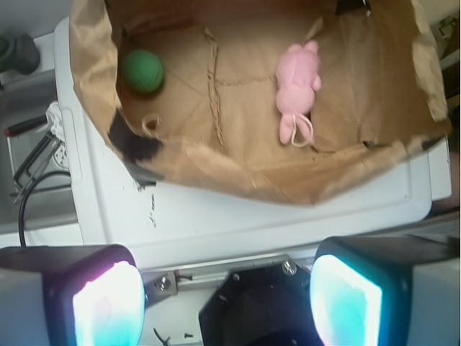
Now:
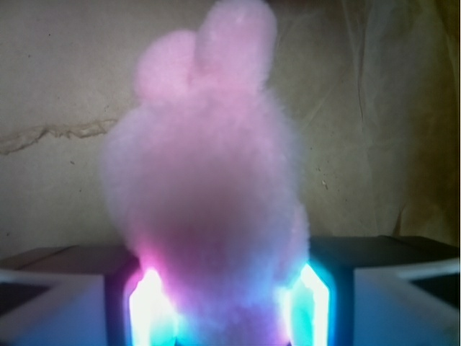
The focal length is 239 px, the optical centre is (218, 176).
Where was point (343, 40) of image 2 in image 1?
[346, 64]
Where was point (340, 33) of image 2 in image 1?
[345, 62]
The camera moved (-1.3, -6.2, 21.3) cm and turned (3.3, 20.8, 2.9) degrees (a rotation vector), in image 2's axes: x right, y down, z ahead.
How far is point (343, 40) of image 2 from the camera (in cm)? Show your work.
Match in image 1: (346, 64)
Lens distortion: too large to triangulate
Depth ≈ 9.1 cm
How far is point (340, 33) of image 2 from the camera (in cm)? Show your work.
Match in image 1: (345, 62)
Lens distortion: too large to triangulate
Depth ≈ 9.0 cm
